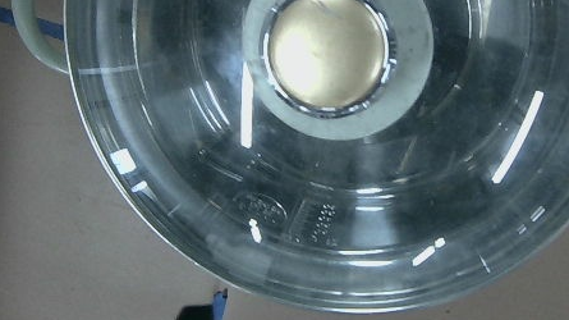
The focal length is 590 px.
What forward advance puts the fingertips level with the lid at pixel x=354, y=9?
0.04 metres

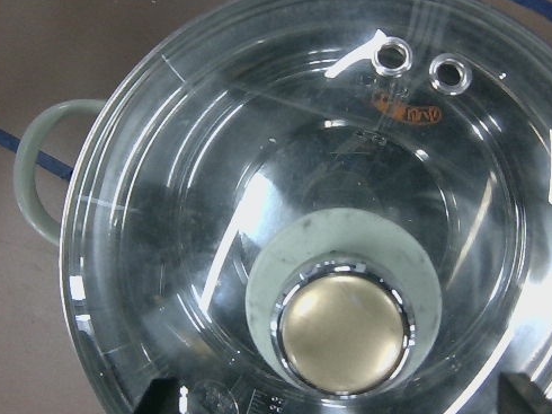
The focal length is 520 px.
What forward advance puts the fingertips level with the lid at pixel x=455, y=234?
0.12 metres

